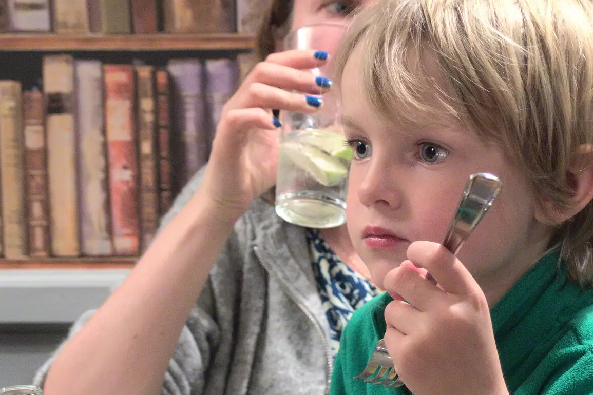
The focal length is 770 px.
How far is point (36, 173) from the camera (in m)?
1.664
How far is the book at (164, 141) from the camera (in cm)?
163.5
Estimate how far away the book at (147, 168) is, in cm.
164.4
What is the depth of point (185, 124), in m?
1.629
